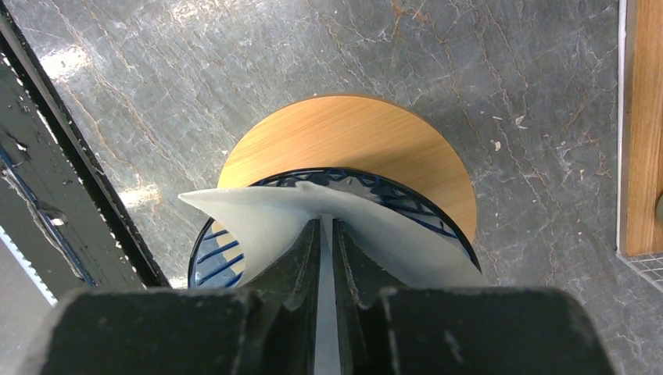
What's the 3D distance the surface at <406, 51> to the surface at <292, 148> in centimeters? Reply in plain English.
Estimated: 16.2 cm.
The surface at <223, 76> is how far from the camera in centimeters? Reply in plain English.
Looks like 27.6 cm.
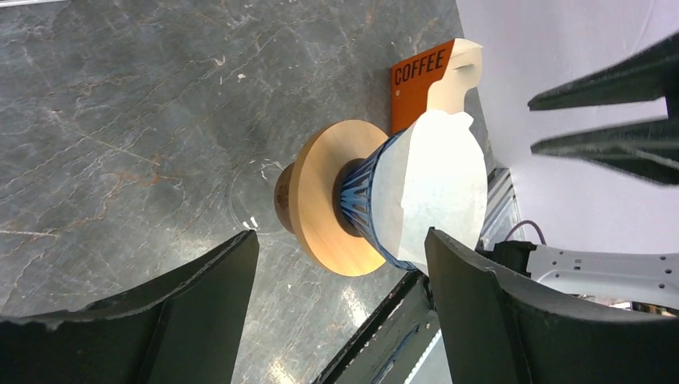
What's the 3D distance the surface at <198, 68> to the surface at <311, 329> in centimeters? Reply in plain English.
Estimated: 31.4 cm.
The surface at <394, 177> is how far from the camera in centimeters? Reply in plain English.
Looks like 18.8 cm.
